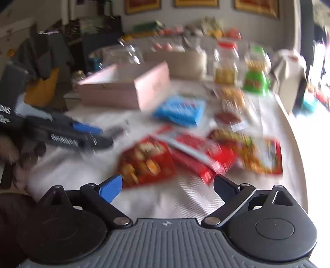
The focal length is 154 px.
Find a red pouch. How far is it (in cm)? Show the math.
Location: (144, 160)
Edges: (116, 172), (170, 153)
Span in pixels = √((170 - 116)² + (172 - 153)²) = 57 px
Physical span ≈ 7.8 cm
Depth = focal length × physical span / span in pixels = 154 × 7.8 / 57 = 21.1 cm
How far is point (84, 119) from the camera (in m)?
0.316
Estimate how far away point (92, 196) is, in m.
0.071
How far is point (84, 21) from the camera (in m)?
1.477
